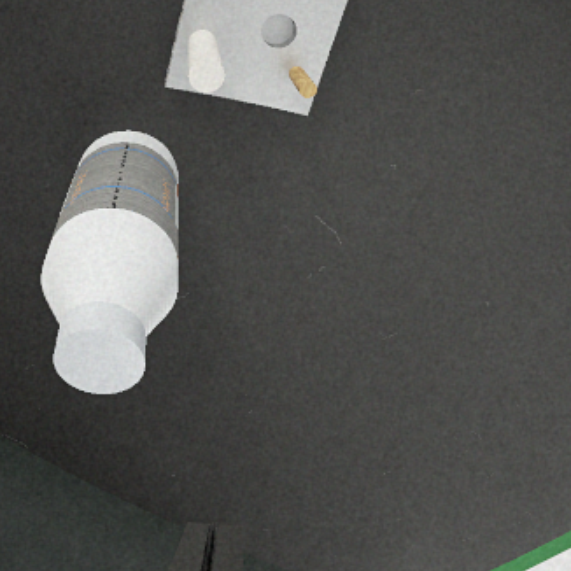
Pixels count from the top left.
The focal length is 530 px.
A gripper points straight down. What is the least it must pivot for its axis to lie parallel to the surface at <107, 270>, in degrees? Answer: 27 deg.
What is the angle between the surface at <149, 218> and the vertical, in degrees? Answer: 0 deg.
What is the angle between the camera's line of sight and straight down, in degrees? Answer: 39 deg.
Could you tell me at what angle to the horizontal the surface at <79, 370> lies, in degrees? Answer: 0 deg.
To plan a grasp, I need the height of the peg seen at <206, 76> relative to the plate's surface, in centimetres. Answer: 6 cm.
